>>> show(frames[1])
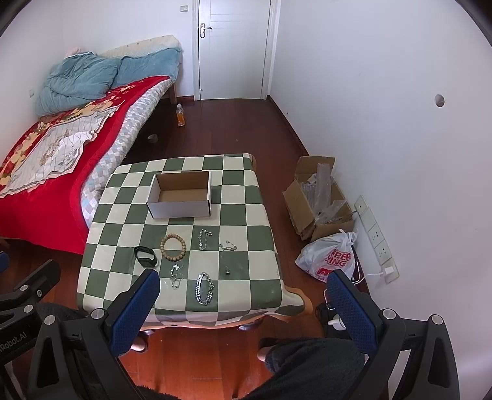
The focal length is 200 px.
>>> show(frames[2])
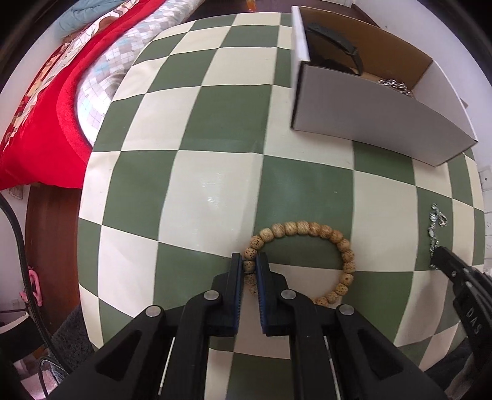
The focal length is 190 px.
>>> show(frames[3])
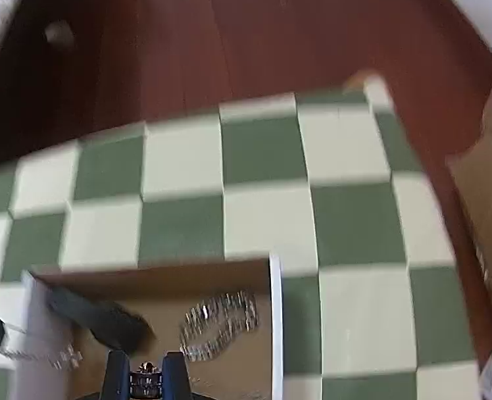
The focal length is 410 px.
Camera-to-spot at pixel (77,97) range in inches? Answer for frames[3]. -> ~42.1 inches
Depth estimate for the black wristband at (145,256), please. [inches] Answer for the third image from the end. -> ~18.0 inches
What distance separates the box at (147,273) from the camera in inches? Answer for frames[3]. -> ~10.3 inches
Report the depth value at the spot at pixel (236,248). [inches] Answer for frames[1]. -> ~19.6 inches
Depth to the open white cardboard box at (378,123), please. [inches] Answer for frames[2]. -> ~4.1 inches
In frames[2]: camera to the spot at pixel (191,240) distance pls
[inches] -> ~5.3 inches
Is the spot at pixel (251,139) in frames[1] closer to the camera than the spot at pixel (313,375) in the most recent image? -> no
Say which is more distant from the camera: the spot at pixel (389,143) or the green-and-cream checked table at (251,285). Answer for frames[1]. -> the spot at pixel (389,143)
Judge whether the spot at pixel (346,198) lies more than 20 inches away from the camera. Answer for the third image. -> no
